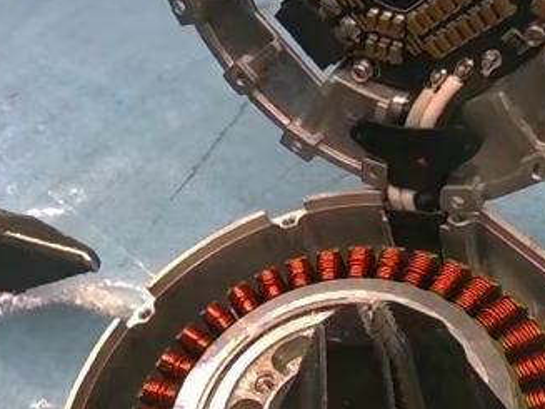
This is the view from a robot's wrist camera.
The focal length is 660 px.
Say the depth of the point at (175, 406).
The camera is 12 centimeters from the point at (175, 406).

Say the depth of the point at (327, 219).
The camera is 14 centimeters from the point at (327, 219).

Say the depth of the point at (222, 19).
The camera is 13 centimeters from the point at (222, 19).

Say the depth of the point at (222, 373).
The camera is 12 centimeters from the point at (222, 373).

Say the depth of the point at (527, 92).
The camera is 10 centimeters from the point at (527, 92).

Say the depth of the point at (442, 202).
The camera is 12 centimeters from the point at (442, 202).

